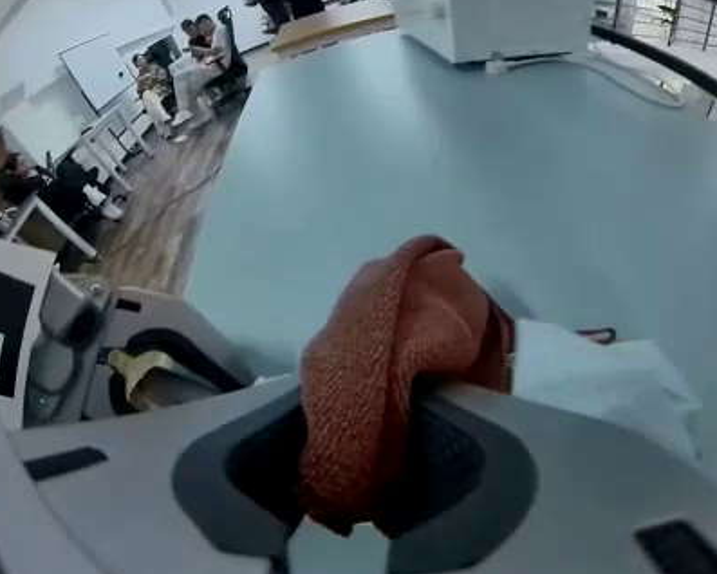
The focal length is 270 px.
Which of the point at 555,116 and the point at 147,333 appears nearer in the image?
the point at 147,333

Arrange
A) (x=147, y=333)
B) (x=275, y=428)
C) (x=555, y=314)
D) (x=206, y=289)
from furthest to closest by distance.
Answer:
(x=206, y=289)
(x=555, y=314)
(x=147, y=333)
(x=275, y=428)

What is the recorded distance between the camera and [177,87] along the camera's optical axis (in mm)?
2240

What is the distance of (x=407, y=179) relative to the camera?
262 millimetres

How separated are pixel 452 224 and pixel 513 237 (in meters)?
0.052

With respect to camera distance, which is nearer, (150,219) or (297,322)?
(297,322)

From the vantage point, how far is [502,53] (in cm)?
32.6

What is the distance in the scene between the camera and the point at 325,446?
0.080 meters

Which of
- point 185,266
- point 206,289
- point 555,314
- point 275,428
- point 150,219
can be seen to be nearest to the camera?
point 275,428

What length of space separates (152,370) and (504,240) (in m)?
0.268

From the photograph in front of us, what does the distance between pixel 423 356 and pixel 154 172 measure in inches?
136.22

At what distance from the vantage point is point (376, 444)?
0.082 metres

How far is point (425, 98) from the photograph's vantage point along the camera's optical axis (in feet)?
1.118

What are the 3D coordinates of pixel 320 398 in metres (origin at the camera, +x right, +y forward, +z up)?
(-0.011, 0.078, -0.033)

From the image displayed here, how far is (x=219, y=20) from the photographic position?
2.038 meters

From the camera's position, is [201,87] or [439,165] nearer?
[439,165]

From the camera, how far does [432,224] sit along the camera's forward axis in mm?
226

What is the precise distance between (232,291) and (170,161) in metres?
3.203

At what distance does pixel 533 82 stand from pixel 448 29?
6.49 inches

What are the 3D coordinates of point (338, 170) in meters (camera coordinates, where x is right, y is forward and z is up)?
(-0.023, 0.296, 0.134)

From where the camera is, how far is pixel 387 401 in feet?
0.276

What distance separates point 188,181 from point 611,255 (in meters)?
2.686

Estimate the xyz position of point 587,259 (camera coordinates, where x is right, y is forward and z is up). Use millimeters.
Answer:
(179, 175, 16)
